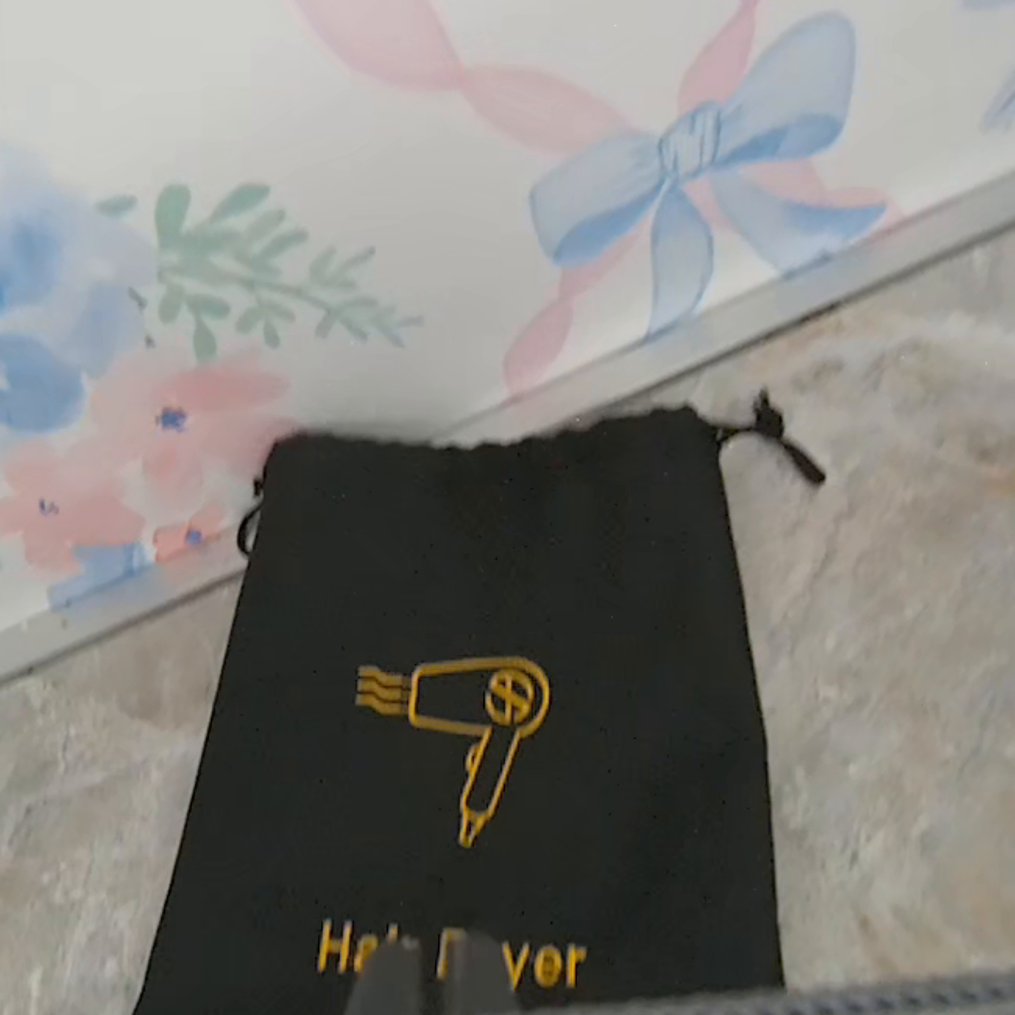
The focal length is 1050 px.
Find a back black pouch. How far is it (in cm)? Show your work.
Location: (487, 713)
Edge pixels: (189, 809), (767, 769)
Size in the image = sqrt((767 - 189)^2 + (809 - 769)^2) = 579 px
True size: about 20.2 cm
Distance from the camera = focal length * true size / size in the image = 1050 * 20.2 / 579 = 36.6 cm
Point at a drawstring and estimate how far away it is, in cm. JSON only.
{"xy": [767, 415], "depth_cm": 42.0}
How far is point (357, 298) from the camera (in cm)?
42.5
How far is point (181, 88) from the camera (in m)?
0.35
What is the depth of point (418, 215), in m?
0.41
